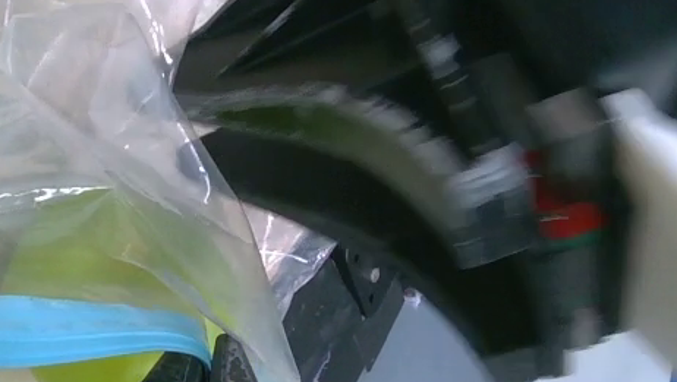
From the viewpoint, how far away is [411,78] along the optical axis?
141mm

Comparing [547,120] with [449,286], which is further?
[449,286]

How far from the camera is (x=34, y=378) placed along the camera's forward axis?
0.662 ft

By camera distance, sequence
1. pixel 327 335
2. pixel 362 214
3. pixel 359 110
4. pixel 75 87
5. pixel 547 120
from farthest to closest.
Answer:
pixel 327 335 → pixel 75 87 → pixel 362 214 → pixel 359 110 → pixel 547 120

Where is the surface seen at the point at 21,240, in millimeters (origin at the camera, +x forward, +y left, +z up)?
(182, 98, -15)

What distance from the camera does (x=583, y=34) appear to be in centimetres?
12.5

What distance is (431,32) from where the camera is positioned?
0.137 meters

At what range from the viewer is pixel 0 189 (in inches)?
6.93

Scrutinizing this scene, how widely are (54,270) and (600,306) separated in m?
0.152

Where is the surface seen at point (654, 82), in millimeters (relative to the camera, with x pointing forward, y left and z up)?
(136, -61, 21)

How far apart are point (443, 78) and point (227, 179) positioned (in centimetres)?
8.4

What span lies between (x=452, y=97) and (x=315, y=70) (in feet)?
0.128

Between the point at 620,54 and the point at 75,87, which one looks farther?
the point at 75,87

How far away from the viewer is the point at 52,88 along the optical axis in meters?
0.190

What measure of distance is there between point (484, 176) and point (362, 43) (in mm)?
52

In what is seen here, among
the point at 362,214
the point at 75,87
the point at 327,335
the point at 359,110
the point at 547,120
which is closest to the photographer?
the point at 547,120

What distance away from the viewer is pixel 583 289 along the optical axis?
131mm

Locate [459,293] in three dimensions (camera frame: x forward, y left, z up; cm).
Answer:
(14.7, -2.7, -2.3)

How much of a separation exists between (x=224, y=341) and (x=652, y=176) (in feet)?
0.274

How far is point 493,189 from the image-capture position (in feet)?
0.399

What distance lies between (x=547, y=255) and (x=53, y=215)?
14.1 centimetres

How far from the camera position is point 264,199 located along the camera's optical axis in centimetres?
18.3

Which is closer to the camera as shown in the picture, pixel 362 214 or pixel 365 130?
pixel 365 130
